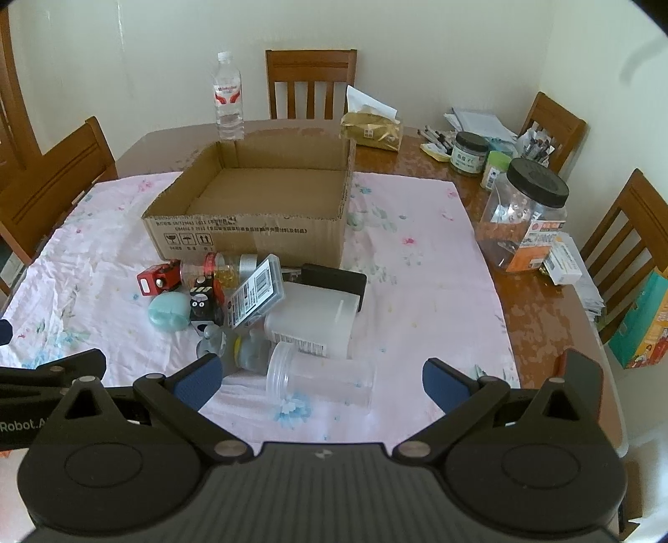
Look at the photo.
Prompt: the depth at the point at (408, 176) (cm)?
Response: 54.5 cm

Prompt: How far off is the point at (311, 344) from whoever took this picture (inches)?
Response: 11.3 in

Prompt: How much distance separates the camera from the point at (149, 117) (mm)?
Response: 1252 mm

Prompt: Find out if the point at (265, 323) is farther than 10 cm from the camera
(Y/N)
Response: Y

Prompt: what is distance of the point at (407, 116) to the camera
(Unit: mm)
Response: 1275 mm

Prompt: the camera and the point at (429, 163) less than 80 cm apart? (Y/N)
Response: Y

